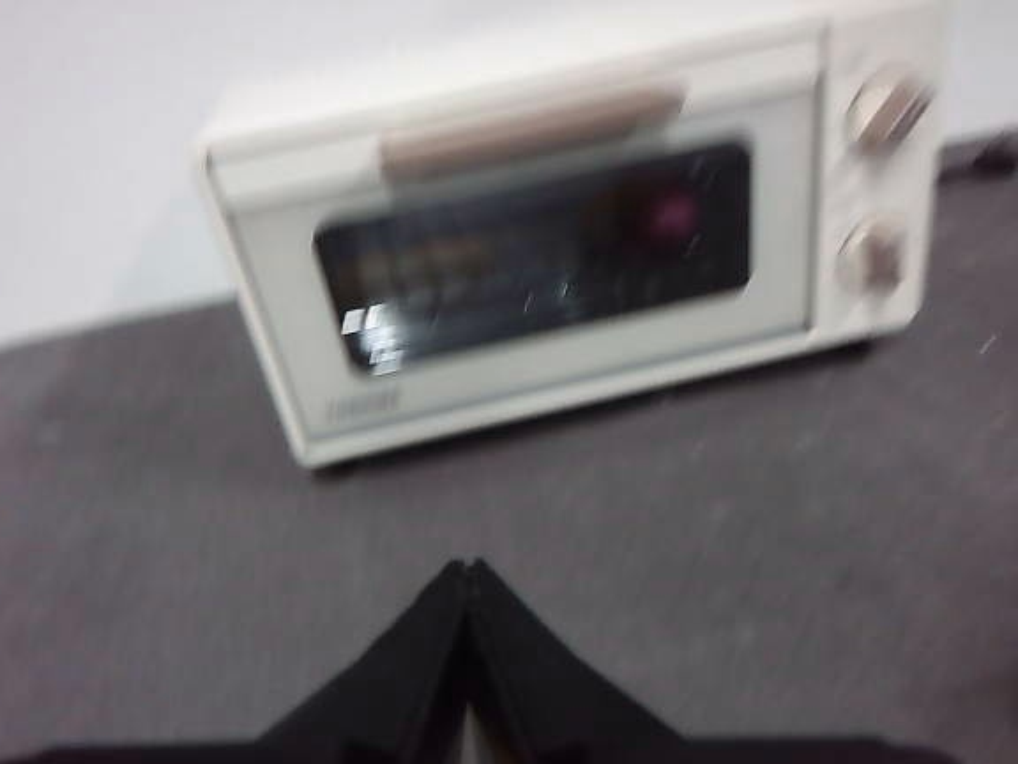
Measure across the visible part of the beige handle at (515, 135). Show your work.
Real span ≈ 13.7 cm
Edge pixels: (382, 158), (680, 109)
Apparent span = √((680 - 382)² + (158 - 109)²) = 302 px
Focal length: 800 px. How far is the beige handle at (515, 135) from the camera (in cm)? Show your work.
Depth = focal length · real span / apparent span = 800 · 13.7 / 302 = 36.3 cm
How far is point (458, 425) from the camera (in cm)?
45.7
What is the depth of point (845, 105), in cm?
38.7
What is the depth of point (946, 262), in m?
0.573
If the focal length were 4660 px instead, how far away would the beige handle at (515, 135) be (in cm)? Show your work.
Depth = focal length · real span / apparent span = 4660 · 13.7 / 302 = 211.4 cm
